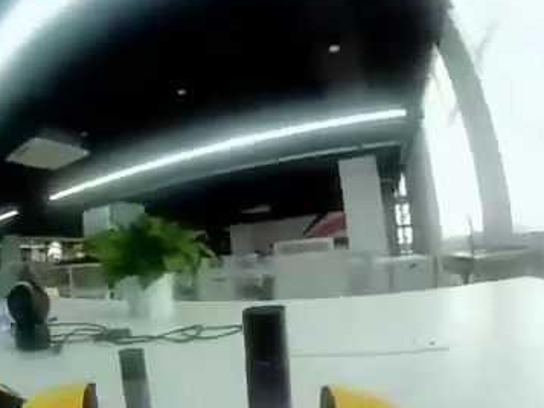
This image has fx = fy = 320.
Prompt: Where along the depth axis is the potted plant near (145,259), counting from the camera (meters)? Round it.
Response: Roughly 0.83 m from the viewpoint.

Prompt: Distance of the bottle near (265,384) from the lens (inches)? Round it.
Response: I'd estimate 8 in.

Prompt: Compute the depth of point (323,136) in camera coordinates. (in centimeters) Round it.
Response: Somewhere near 447 cm.

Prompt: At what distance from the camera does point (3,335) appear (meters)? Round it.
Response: Approximately 0.52 m.

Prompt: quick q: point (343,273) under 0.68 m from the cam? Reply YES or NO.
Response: NO.

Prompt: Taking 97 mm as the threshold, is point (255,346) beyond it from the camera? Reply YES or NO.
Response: YES.

